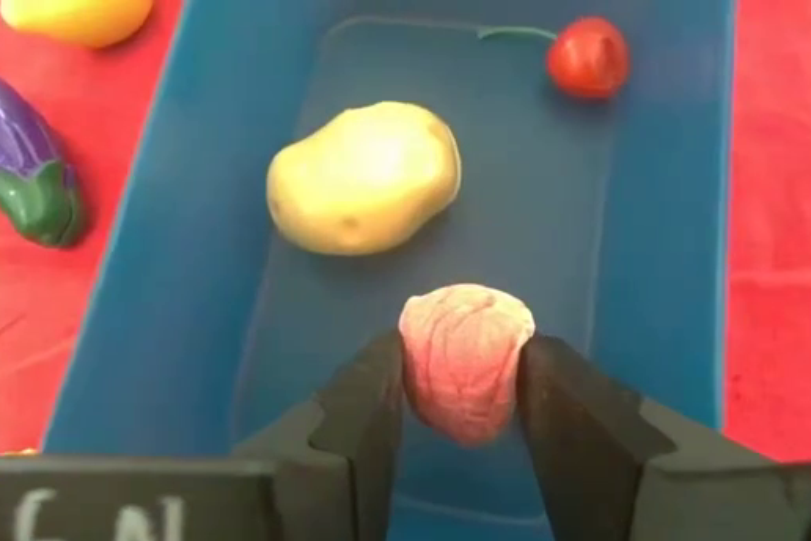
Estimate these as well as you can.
Operator: Checking alignment with the tan potato: does the arm go left or right?
Options: right | left
Robot: left
Operator: What tool-frame translation puts the tip on the small red fruit?
Options: left 0.048 m, down 0.066 m, forward 0.082 m | right 0.048 m, up 0.066 m, forward 0.082 m | right 0.048 m, down 0.066 m, forward 0.082 m | left 0.048 m, up 0.066 m, forward 0.082 m
Robot: right 0.048 m, up 0.066 m, forward 0.082 m
Operator: In the wrist image, what vertical offset does the tan potato have from the end effector's pointing axis?
Options: down 0.033 m | up 0.033 m
Robot: up 0.033 m
Operator: From this vantage point, how far off is the tan potato?
Options: 0.070 m | 0.142 m | 0.099 m | 0.049 m
Robot: 0.142 m
